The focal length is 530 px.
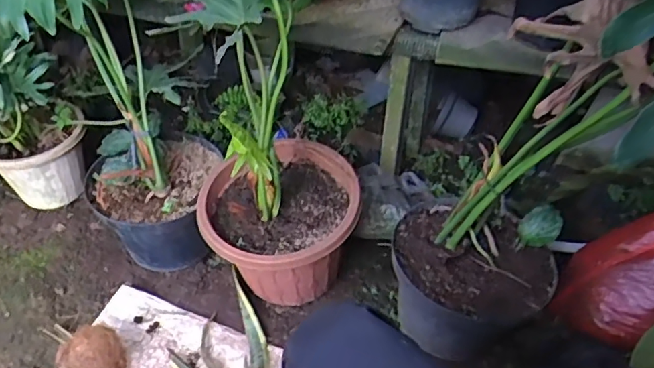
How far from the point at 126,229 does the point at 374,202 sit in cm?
50.2

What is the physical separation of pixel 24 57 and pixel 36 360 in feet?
1.794

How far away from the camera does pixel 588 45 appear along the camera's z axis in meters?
0.651

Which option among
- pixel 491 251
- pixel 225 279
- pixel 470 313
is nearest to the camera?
pixel 470 313

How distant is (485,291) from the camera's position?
89.2 centimetres

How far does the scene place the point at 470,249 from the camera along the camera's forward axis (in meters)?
0.957

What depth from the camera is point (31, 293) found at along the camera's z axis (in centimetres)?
105.1

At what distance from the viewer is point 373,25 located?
3.448 ft

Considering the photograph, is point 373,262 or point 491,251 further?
point 373,262

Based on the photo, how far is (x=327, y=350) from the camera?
16.32 inches

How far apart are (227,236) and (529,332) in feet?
1.991

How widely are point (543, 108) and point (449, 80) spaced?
0.758 m

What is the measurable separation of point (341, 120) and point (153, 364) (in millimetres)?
864

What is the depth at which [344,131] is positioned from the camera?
1.517m

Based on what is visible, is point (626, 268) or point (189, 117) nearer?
point (626, 268)

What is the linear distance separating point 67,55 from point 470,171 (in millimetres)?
1268

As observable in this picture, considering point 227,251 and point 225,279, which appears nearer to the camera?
point 227,251

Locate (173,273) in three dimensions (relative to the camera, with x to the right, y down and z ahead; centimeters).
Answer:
(-32.5, 18.9, 110.3)

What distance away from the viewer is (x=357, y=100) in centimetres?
158.6

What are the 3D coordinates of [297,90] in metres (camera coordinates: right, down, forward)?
(-0.090, -0.281, 1.613)

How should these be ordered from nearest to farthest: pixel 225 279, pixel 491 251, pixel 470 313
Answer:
pixel 470 313, pixel 491 251, pixel 225 279

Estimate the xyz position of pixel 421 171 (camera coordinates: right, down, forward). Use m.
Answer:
(0.244, -0.031, 1.397)

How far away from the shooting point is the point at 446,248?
0.956 meters
